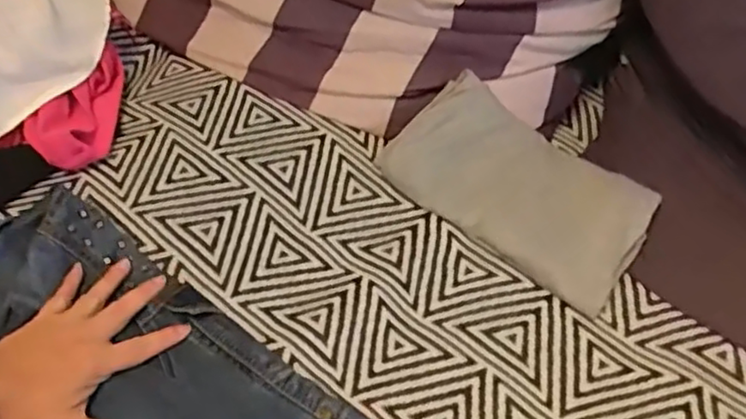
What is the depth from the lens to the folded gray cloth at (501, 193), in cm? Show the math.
Edge pixels: (412, 118), (632, 261)
Real size across the line of sight ~ 26.9 cm
Size in the image = sqrt((632 - 412)**2 + (261 - 118)**2) = 262 px
Focal length ~ 680 px
Depth = focal length * real size / size in the image = 680 * 26.9 / 262 = 69.8 cm
